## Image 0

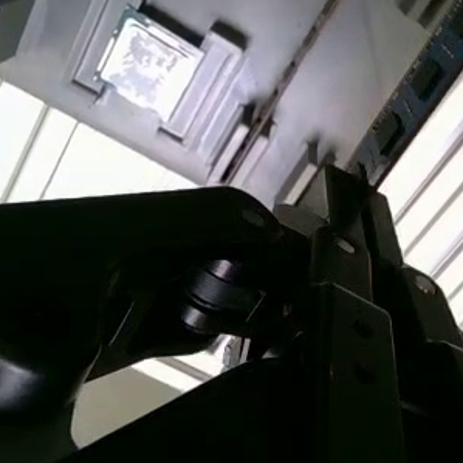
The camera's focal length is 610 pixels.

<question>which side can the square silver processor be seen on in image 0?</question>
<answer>left</answer>
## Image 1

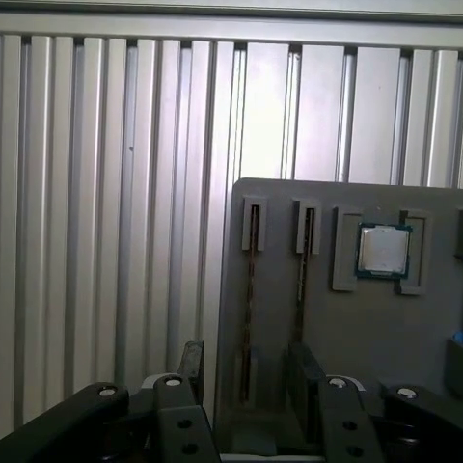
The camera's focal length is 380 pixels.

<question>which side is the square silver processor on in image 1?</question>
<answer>right</answer>
